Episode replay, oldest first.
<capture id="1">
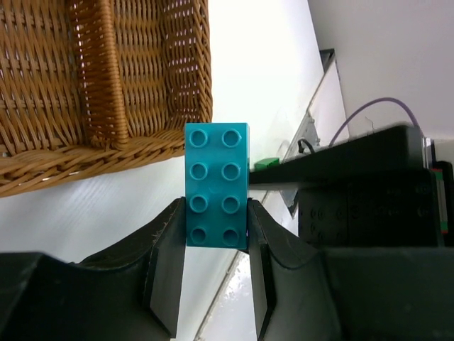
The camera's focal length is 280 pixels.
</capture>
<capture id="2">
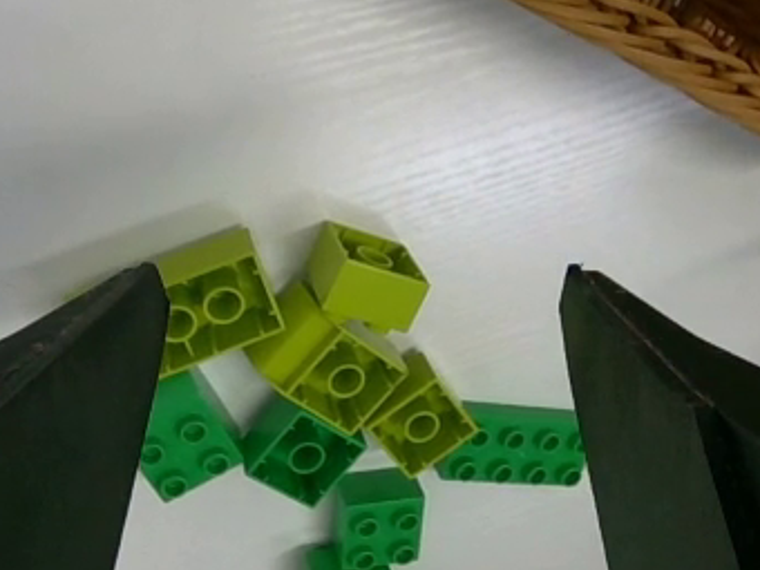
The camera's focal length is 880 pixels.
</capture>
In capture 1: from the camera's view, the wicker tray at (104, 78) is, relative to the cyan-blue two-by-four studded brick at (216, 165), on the left.
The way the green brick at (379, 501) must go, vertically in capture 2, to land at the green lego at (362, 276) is up.
